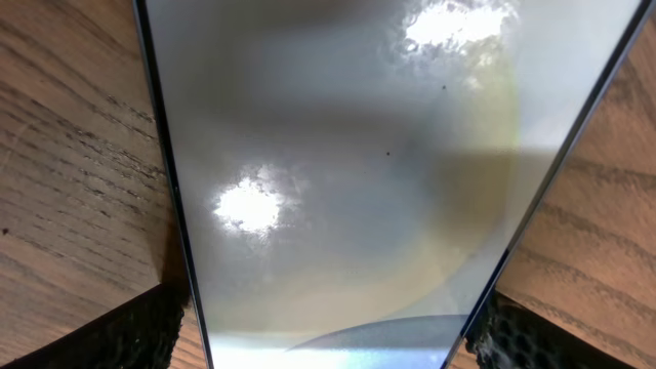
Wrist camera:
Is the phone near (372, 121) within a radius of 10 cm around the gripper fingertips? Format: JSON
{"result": true}
